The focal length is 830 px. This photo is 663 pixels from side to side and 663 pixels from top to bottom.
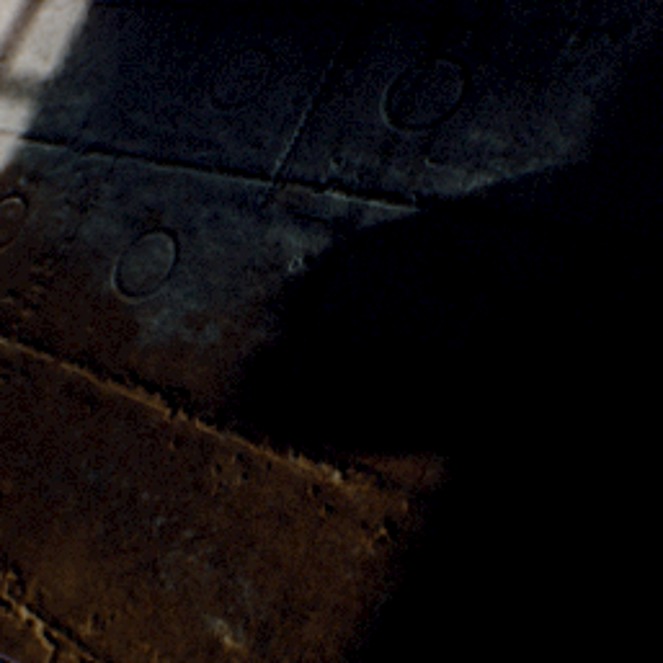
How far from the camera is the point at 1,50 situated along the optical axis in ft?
5.52

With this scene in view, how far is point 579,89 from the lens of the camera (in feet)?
3.32

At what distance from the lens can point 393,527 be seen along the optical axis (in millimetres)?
862

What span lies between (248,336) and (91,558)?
0.35 meters

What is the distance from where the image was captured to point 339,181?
1.12 m

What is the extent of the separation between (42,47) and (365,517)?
1.19 metres

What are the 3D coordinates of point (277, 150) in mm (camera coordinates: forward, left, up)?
(1195, 81, 248)

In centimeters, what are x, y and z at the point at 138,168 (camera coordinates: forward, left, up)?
(132, 31, 25)

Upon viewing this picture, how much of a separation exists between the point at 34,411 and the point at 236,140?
496mm

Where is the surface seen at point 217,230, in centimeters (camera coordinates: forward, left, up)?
(118, 16, 14)

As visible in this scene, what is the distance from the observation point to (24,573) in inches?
41.7

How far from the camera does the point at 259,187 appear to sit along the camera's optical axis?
1.18m

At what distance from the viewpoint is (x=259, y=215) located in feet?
3.79

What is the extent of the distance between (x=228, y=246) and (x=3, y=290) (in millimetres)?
441

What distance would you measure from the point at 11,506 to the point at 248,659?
458 mm

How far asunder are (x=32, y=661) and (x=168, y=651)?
0.69 ft

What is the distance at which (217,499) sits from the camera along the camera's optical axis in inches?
38.4

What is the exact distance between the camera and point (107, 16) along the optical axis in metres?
1.55
